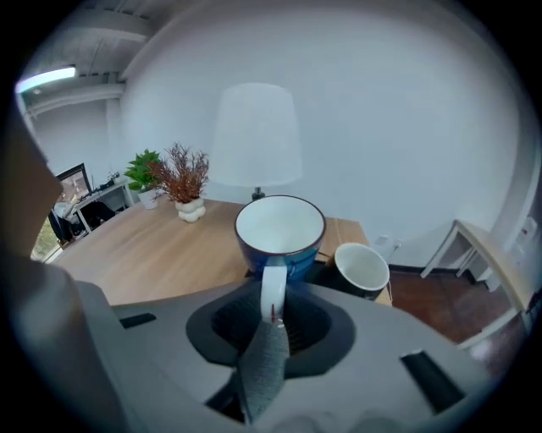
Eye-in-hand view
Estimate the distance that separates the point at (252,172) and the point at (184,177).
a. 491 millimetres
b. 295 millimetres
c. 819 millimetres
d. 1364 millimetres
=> b
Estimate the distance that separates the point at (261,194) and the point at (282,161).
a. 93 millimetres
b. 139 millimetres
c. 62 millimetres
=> b
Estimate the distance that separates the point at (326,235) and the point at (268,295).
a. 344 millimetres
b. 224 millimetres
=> a
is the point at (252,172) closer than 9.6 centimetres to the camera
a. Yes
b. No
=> b
